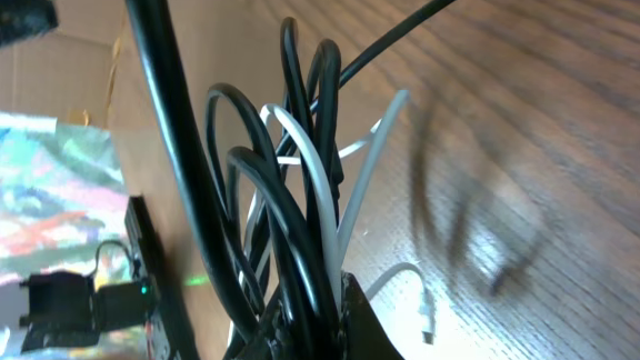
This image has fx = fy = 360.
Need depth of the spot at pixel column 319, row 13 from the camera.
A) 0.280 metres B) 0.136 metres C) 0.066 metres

A) 0.280 metres

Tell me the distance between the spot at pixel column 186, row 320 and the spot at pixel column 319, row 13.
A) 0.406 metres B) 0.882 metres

A) 0.406 metres

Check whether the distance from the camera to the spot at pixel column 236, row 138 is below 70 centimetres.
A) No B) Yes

B) Yes

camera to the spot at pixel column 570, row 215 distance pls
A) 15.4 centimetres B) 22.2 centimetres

A) 15.4 centimetres

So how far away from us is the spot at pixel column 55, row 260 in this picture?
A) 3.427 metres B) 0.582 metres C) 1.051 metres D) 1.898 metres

C) 1.051 metres

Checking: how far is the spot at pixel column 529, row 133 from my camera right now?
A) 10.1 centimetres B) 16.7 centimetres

B) 16.7 centimetres

